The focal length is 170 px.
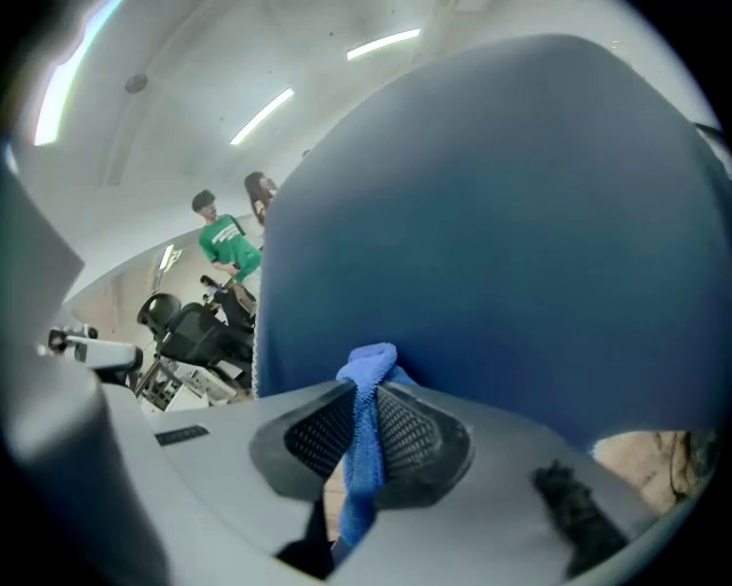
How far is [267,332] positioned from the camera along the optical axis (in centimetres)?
14.9

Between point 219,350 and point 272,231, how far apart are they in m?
1.18

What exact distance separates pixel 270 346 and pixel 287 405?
0.316ft

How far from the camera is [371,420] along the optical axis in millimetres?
93

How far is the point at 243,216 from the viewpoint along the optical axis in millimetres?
3137

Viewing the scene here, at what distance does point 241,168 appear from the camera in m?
2.81

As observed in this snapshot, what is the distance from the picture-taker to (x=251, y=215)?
3.46 metres

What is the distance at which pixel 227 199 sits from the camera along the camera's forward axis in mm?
2739

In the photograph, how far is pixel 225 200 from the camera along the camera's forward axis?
8.890ft

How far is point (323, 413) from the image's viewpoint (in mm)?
77

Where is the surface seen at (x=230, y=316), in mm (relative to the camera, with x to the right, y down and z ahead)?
(-1612, 236, 1693)

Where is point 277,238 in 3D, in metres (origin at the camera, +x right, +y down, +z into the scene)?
(-0.074, -0.047, 0.126)

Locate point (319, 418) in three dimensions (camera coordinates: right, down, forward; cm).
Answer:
(-2.5, 6.2, 7.5)

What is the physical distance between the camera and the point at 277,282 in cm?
13.4

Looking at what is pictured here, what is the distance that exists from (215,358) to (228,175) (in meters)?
4.25
